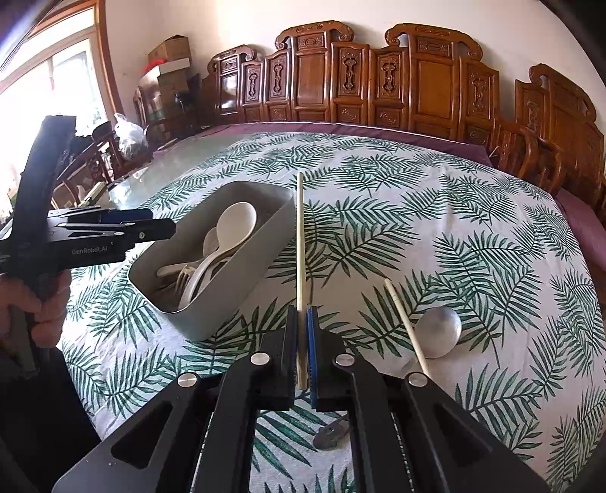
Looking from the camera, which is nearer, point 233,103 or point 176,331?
point 176,331

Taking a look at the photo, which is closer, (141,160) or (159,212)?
(159,212)

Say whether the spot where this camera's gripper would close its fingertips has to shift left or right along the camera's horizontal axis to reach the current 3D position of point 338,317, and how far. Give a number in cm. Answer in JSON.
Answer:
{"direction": "right", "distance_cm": 3.4}

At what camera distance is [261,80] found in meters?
1.244

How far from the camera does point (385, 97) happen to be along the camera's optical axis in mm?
955

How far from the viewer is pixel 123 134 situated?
1.323m

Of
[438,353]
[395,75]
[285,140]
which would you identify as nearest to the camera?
[438,353]

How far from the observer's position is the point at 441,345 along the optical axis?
16.7cm

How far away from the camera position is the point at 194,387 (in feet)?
0.194

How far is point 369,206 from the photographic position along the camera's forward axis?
1.098ft

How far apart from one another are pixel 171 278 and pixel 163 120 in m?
1.851

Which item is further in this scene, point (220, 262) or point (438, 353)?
point (220, 262)

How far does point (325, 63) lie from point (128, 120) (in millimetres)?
1719

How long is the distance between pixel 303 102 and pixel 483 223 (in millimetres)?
1307

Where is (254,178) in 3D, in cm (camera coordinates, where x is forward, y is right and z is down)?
(45.1, -9.5, -15.8)

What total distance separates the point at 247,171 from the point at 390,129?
2.892 feet

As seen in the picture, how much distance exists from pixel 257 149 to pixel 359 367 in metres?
0.629

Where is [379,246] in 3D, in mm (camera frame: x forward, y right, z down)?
(273, 95, -11)

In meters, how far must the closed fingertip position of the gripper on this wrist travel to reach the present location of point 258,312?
0.110

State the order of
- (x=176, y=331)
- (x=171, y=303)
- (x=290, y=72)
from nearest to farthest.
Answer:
(x=176, y=331) < (x=171, y=303) < (x=290, y=72)

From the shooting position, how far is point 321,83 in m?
1.087

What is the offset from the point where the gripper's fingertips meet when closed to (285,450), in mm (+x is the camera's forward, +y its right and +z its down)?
(2, -14, 111)

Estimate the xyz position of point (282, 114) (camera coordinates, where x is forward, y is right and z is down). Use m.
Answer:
(1.308, -0.122, -0.914)

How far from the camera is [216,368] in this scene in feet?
0.611

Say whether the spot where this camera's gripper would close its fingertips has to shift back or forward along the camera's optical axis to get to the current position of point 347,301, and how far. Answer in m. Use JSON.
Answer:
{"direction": "forward", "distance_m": 0.096}

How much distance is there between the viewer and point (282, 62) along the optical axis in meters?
1.111

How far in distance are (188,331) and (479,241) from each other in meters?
0.371
